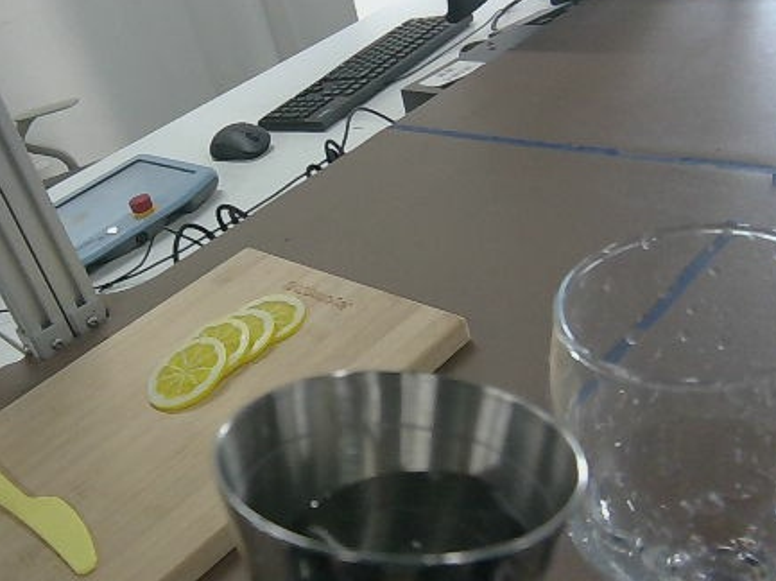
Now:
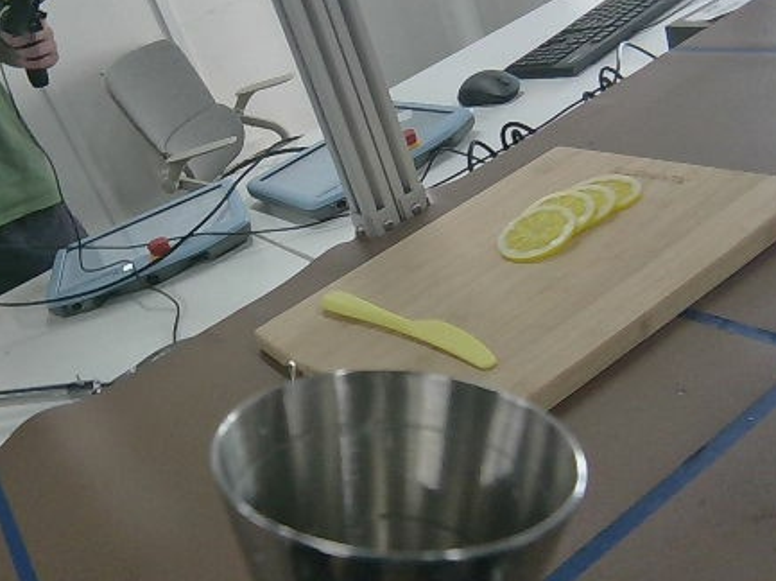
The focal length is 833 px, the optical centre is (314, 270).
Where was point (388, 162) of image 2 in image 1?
[51, 275]
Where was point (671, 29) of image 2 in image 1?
[406, 93]
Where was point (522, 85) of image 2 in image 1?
[273, 139]
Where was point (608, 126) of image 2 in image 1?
[310, 218]
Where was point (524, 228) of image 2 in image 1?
[176, 366]
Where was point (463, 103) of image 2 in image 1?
[214, 157]
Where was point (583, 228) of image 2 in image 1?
[234, 367]
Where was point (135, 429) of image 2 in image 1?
out of view
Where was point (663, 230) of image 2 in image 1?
[312, 374]
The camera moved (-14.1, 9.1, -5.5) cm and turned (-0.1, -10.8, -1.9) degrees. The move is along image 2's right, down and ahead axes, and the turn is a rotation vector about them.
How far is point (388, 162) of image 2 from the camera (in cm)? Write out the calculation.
In image 1: (51, 275)
Lens distortion: small
With the camera's turn undone = (51, 275) rotated by (0.1, 10.8, 1.9) degrees = (216, 268)
Parallax in x = 216 - 388 = -172 px
Pixels from centre = 216 - 314 = -98 px
Depth = (focal length * move right - pixels from centre * move ahead) / parallax = (833 * (-14.1) - (-98) * (-5.5)) / (-172) = (-11745.3 - 539) / (-172) = -12284.3 / (-172) = 71.4 cm
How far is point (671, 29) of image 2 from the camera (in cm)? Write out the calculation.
In image 1: (406, 93)
Lens distortion: small
With the camera's turn undone = (406, 93) rotated by (0.1, 10.8, 1.9) degrees = (577, 90)
Parallax in x = 577 - 671 = -94 px
Pixels from centre = 577 - 314 = 263 px
Depth = (focal length * move right - pixels from centre * move ahead) / parallax = (833 * (-14.1) - 263 * (-5.5)) / (-94) = (-11745.3 - (-1446.5)) / (-94) = -10298.8 / (-94) = 109.6 cm
